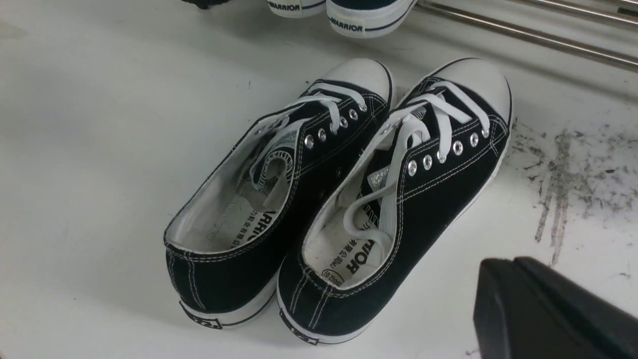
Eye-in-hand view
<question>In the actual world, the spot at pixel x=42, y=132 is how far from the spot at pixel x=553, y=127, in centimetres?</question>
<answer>48.7</answer>
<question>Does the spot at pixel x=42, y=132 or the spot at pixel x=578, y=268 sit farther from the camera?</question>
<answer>spot at pixel x=42, y=132</answer>
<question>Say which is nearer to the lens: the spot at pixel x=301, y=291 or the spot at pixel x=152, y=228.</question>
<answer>spot at pixel x=301, y=291</answer>
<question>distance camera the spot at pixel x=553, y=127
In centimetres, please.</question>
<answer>41.6</answer>
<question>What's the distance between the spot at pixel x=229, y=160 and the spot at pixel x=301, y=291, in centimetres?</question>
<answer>11.5</answer>
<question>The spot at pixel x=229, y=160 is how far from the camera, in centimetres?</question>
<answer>31.3</answer>
